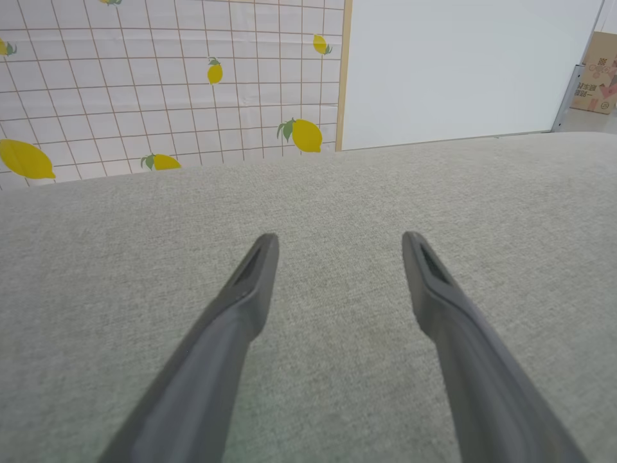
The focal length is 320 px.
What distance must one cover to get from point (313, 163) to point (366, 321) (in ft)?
0.536

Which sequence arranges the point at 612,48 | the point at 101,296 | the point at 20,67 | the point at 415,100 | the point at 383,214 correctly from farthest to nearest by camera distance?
the point at 612,48 > the point at 415,100 > the point at 20,67 > the point at 383,214 > the point at 101,296

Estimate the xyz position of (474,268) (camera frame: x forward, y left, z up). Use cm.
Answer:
(15.3, -8.4, -1.9)

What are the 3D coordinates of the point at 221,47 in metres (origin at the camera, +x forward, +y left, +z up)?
(0.623, 0.174, 0.371)

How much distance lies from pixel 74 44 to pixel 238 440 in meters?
0.716

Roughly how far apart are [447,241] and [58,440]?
17.8 cm

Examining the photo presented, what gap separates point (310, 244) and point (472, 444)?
0.384 feet

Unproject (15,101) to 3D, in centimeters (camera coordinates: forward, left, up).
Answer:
(56.5, 52.9, 23.5)

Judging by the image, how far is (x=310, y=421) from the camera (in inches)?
3.82

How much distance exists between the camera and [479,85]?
3.439 feet

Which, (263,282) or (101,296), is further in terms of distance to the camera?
(101,296)

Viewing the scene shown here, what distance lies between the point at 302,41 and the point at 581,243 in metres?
0.669

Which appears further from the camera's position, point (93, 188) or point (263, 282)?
point (93, 188)

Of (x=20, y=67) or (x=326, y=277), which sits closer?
(x=326, y=277)

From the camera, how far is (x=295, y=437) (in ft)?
0.307

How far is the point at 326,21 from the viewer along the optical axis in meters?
0.656

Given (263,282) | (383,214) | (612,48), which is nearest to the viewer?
(263,282)

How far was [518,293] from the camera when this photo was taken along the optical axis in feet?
0.460

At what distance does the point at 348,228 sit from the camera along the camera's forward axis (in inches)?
7.05

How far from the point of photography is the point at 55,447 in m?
0.091

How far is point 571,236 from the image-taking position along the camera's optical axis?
0.584 ft

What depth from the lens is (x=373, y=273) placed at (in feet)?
0.491

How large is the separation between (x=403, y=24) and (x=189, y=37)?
59.6 cm
